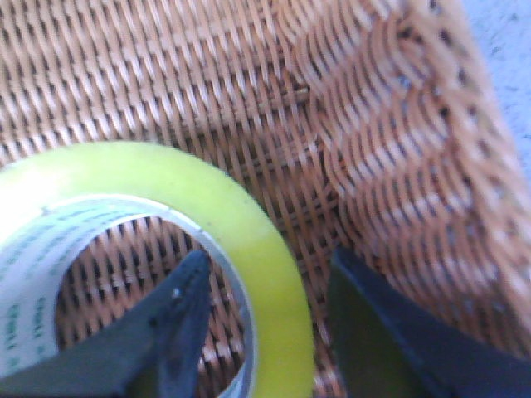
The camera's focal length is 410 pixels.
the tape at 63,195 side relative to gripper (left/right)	left
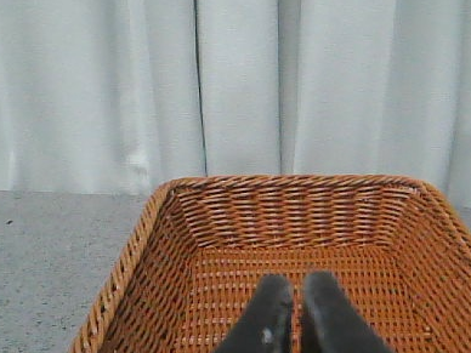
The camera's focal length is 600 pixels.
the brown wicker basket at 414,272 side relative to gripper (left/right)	right
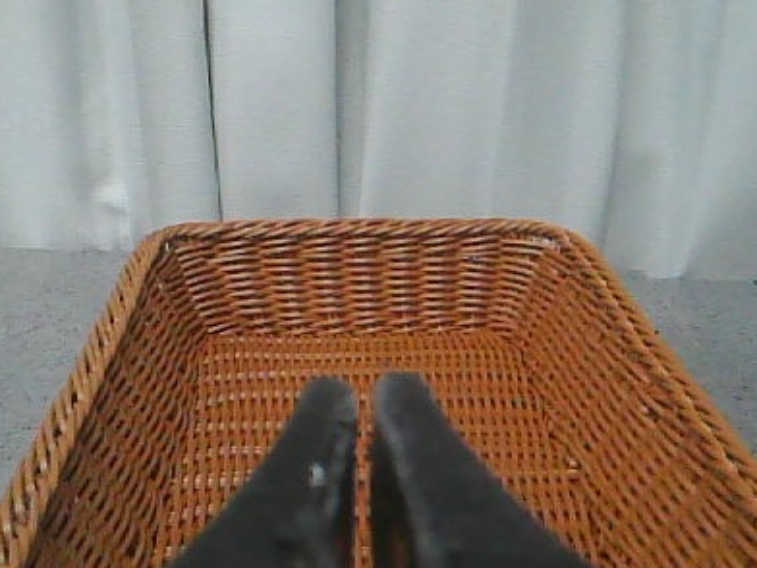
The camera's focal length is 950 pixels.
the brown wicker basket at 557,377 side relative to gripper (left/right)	right
